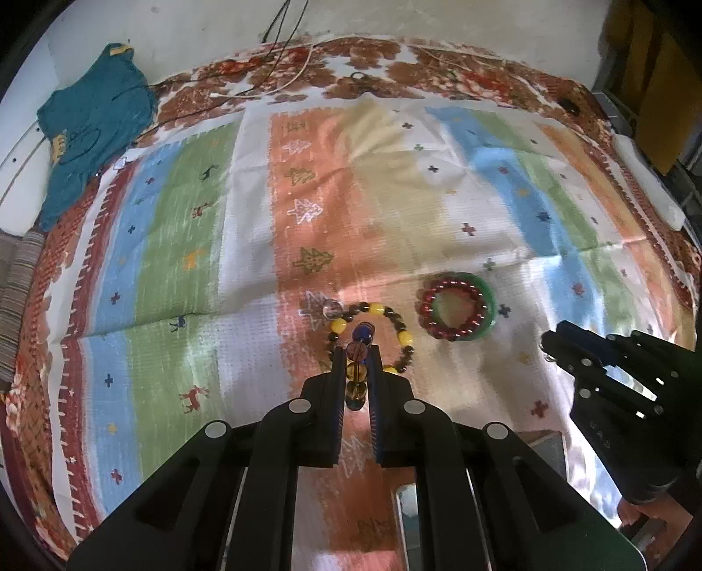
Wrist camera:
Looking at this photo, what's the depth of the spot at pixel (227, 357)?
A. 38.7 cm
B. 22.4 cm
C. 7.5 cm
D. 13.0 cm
B
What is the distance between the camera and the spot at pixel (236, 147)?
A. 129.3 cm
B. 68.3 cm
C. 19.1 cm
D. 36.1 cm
D
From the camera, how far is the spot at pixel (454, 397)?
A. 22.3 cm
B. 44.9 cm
A
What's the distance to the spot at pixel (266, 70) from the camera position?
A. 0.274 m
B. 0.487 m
B
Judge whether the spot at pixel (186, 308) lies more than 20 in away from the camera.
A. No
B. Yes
A
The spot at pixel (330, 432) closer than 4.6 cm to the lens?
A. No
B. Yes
A
